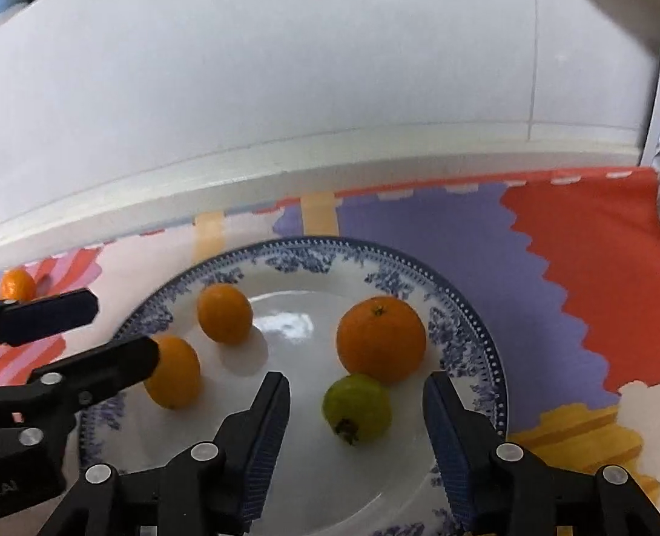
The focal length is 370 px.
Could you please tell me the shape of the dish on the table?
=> Round
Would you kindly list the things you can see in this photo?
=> There are several orange fruits, a small green fruit, a white plate with a blue pattern, a colourful tablecloth, black gripper parts and a pale wall.
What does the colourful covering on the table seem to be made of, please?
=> Fabric, it seems
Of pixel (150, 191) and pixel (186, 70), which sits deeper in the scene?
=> pixel (150, 191)
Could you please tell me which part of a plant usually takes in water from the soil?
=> The roots
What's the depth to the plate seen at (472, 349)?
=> about 16.4 cm
